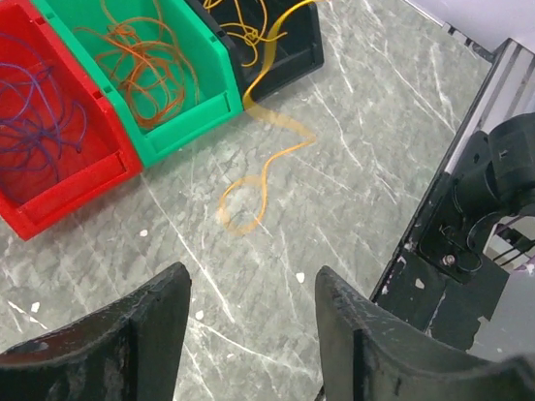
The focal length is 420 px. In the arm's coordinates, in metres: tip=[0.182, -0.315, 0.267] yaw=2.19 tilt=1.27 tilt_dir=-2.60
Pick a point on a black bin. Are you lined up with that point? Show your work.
Black bin: pixel (298, 55)
Going straight down, the gripper lands at: (195, 340)
Gap right in the picture ≈ 0.087 m
Gap up in the picture ≈ 0.301 m
Picture right, in the arm's axes = (cos(yaw), sin(yaw)) = (cos(2.19), sin(2.19)) = (-0.580, 0.814)
Picture up, in the arm's axes = (-sin(yaw), cos(yaw)) = (-0.814, -0.580)
Move = gap right × picture right + gap up × picture up = 0.087 × (-0.580, 0.814) + 0.301 × (-0.814, -0.580) = (-0.295, -0.104) m
Target = tip + move = (0.182, -0.315) + (-0.295, -0.104) = (-0.113, -0.419) m
Distance to move = √((-0.295)² + (-0.104)²) = 0.313 m
Lined up (within 0.02 m)? 0.313 ≥ 0.02, so no
